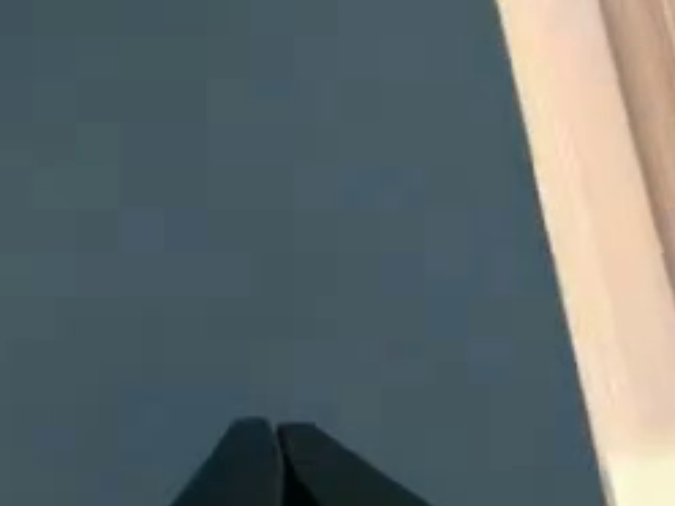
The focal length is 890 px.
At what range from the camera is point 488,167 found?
220 millimetres

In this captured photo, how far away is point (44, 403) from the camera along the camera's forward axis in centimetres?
19.1

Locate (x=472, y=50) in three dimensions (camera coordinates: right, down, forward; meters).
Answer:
(0.032, -0.050, 0.228)

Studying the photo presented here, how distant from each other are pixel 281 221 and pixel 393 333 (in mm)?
37

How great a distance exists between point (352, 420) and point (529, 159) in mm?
76

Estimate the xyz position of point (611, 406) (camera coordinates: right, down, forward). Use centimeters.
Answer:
(6.0, 3.5, 20.8)

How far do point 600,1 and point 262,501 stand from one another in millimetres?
193

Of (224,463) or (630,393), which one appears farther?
(630,393)

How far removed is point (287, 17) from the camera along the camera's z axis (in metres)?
0.225

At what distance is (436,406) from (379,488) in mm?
121

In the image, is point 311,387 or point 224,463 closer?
point 224,463

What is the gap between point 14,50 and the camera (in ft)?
0.699

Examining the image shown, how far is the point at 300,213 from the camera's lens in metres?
0.211

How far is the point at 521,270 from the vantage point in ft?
0.702

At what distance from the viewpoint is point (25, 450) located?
0.188 metres

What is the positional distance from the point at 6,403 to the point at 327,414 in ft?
0.238

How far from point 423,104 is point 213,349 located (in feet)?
0.258

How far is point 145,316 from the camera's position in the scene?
20.0 cm

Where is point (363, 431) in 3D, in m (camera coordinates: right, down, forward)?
(0.005, 0.040, 0.199)

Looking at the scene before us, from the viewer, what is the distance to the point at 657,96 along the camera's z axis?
0.231m
